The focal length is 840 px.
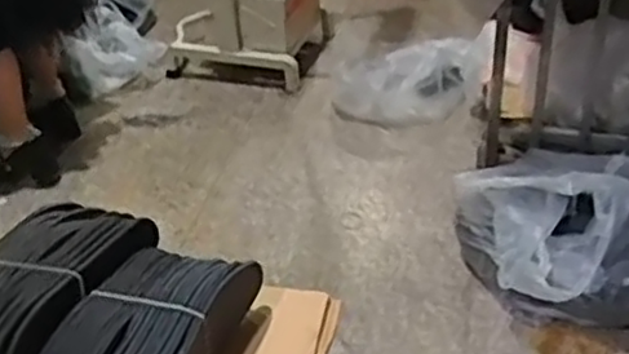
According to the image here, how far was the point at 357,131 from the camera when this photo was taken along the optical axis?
2.283 metres

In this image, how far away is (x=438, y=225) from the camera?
1.879 metres

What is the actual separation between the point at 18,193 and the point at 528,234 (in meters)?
1.242

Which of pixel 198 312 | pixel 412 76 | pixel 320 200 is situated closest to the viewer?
pixel 198 312

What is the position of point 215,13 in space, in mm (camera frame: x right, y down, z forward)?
(-312, -513, 2614)

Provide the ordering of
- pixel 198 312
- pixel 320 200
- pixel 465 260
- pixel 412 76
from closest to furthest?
pixel 198 312 → pixel 465 260 → pixel 320 200 → pixel 412 76

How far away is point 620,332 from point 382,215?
1.939 feet

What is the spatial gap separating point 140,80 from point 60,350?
79.59 inches

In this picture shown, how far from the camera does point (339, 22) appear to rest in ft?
9.348

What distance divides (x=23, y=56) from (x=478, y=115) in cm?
121.1

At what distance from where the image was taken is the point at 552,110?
6.114 feet

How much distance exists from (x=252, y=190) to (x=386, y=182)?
1.103 feet

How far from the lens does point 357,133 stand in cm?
227.1

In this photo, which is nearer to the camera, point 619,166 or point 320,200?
point 619,166

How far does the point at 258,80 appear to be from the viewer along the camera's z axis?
258.9 cm

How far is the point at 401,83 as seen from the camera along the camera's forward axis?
240.1cm

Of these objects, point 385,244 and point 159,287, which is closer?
point 159,287

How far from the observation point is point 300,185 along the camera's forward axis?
6.825 feet

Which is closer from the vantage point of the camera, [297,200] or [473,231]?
[473,231]

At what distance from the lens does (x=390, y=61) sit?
2.482m

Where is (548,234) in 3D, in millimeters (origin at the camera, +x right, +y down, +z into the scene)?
(439, 108, 1567)

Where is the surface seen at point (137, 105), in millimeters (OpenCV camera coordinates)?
(-529, -215, 2498)

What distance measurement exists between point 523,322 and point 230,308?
39.49 inches
